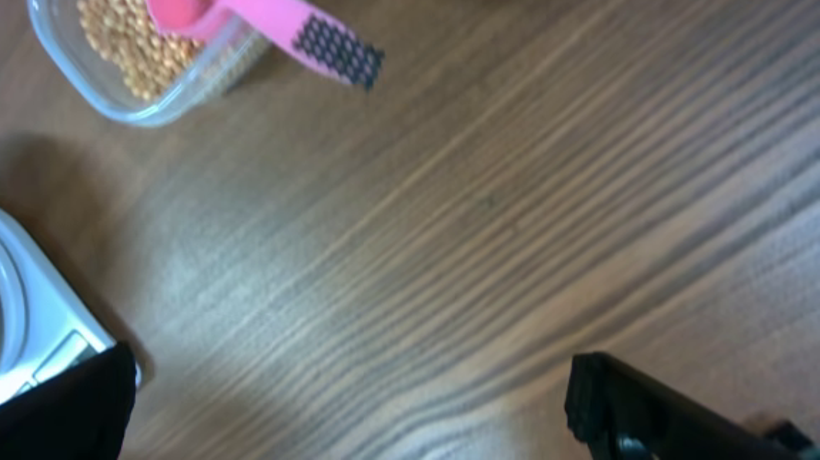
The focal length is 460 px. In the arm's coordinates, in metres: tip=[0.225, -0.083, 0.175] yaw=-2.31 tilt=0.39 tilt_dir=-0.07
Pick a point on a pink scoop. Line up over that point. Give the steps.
Pink scoop: pixel (301, 30)
Going straight down, the gripper lands at: (438, 222)
Error right in the image ≈ -0.052 m
Error up in the image ≈ 0.094 m
Image right, in the arm's axes = (cos(yaw), sin(yaw)) = (cos(-2.31), sin(-2.31)) = (-0.674, -0.739)
Image up, in the arm's axes = (-sin(yaw), cos(yaw)) = (0.739, -0.674)
Move = error right * image right + error up * image up = -0.052 * (-0.674, -0.739) + 0.094 * (0.739, -0.674) = (0.105, -0.025) m
Target = tip + move = (0.225, -0.083) + (0.105, -0.025) = (0.330, -0.108) m
Distance to move = sqrt(0.105^2 + (-0.025)^2) = 0.108 m
Lined up to begin with (within 0.02 m)? 0.108 >= 0.02, so no
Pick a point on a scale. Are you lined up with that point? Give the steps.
Scale: pixel (54, 336)
Going straight down, the gripper lands at: (438, 222)
Error right in the image ≈ -0.279 m
Error up in the image ≈ -0.096 m
Image right, in the arm's axes = (cos(yaw), sin(yaw)) = (cos(-2.31), sin(-2.31)) = (-0.674, -0.739)
Image up, in the arm's axes = (-sin(yaw), cos(yaw)) = (0.739, -0.674)
Move = error right * image right + error up * image up = -0.279 * (-0.674, -0.739) + (-0.096) * (0.739, -0.674) = (0.117, 0.271) m
Target = tip + move = (0.225, -0.083) + (0.117, 0.271) = (0.342, 0.188) m
Distance to move = sqrt(0.117^2 + 0.271^2) = 0.295 m
Lined up (within 0.02 m)? 0.295 >= 0.02, so no
